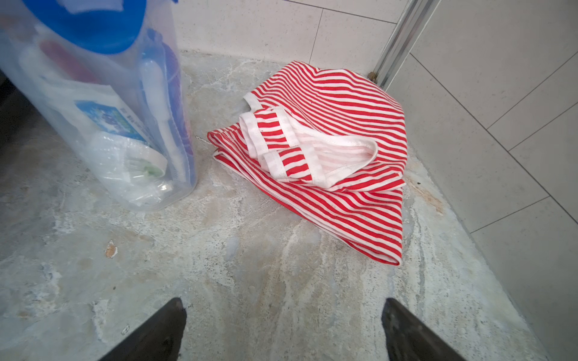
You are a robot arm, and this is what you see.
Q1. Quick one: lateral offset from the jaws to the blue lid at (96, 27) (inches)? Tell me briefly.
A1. 2.9 in to the left, approximately.

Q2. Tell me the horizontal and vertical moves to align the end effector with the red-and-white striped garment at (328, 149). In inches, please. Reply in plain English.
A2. 2.4 in to the right and 0.9 in up in the gripper's frame.

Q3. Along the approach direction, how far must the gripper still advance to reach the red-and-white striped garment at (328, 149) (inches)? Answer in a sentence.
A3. I'd say 6.7 in.

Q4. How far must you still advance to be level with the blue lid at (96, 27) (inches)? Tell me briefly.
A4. About 1.6 in along the axis.

